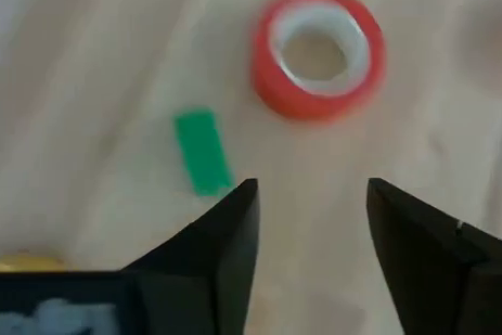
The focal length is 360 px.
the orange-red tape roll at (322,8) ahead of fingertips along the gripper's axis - 7.9 cm
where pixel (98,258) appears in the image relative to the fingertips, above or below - below
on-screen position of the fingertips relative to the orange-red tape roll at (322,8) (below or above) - below
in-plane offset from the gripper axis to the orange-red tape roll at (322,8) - right 0.5 cm, up 5.5 cm
